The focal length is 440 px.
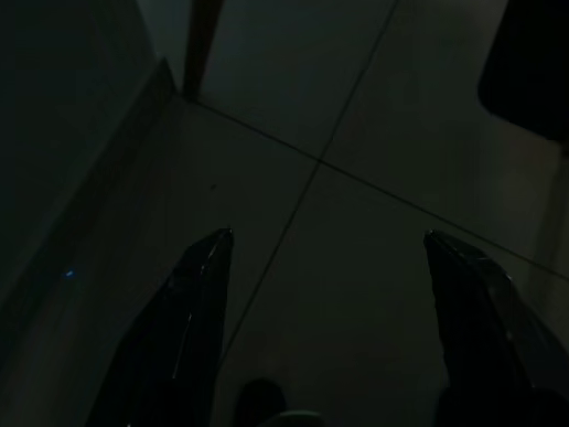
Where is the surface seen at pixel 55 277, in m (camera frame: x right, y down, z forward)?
(-0.318, 0.089, 0.621)

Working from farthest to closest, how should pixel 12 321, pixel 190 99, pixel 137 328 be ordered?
1. pixel 190 99
2. pixel 12 321
3. pixel 137 328

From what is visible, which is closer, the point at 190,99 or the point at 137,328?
the point at 137,328

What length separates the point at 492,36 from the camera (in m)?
0.814

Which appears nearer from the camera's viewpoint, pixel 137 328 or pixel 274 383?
pixel 137 328

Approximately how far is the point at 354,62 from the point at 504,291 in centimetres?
76.5

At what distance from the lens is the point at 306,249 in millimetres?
682

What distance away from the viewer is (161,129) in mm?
716

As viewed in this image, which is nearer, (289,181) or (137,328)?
(137,328)

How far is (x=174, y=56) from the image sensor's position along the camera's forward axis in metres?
0.754

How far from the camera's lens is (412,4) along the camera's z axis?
820mm

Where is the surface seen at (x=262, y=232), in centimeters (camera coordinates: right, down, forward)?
(-3.2, 3.0, 68.5)

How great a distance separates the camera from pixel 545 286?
0.700 meters

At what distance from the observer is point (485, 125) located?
76.9cm

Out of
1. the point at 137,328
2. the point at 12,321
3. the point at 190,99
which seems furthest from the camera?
the point at 190,99

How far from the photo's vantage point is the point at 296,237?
2.251 feet

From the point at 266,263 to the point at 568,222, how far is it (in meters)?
0.523

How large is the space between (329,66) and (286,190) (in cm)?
24.8

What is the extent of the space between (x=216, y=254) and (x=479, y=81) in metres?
0.823

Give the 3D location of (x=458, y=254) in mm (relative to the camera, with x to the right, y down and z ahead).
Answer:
(37, 9, 93)

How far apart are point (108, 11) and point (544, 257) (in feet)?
2.408

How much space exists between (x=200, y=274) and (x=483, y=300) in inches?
2.12

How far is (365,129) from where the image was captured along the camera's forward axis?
746 millimetres
